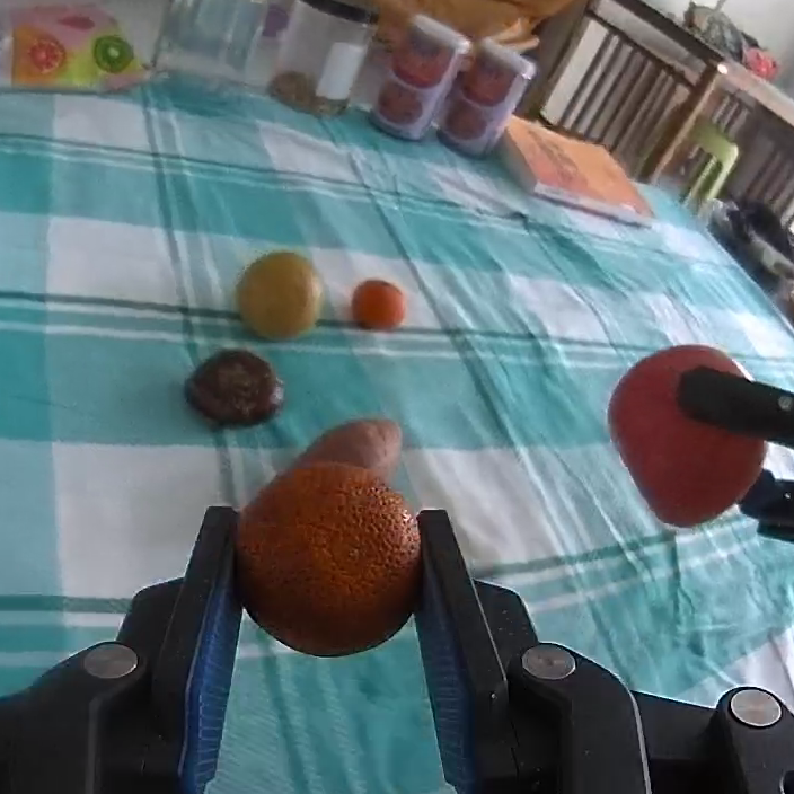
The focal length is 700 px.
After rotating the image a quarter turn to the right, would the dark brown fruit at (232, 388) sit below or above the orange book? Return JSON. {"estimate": "above"}
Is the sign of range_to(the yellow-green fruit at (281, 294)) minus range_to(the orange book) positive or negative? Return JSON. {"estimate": "negative"}
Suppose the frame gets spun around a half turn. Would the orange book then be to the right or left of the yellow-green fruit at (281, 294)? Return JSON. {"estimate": "left"}
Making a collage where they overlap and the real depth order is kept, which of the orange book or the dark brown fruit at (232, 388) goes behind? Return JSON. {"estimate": "the orange book"}
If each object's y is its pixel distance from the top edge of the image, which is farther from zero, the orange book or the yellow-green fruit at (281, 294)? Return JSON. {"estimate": "the yellow-green fruit"}
